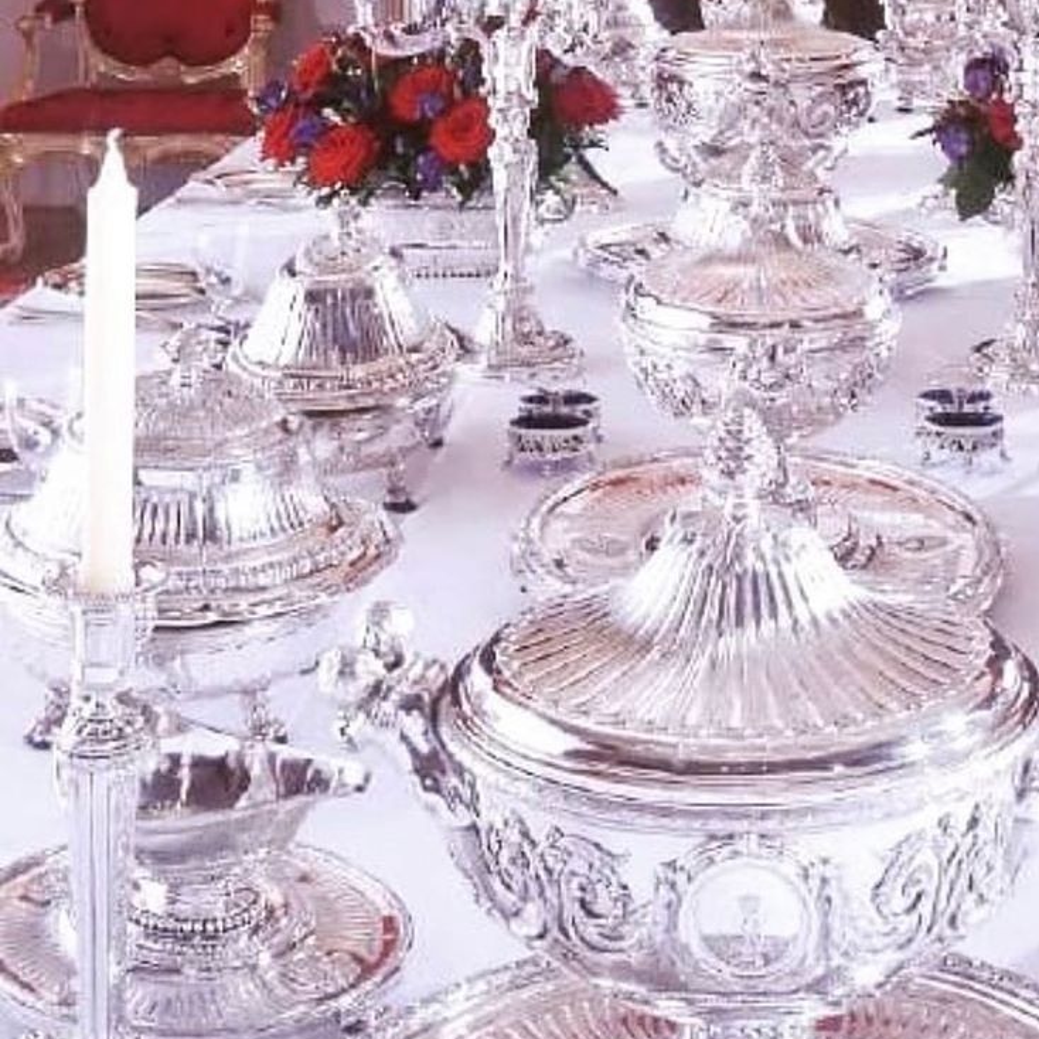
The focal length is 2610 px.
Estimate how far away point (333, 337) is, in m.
2.174
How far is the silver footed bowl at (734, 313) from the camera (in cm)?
199.1
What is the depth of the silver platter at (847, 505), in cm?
191.8
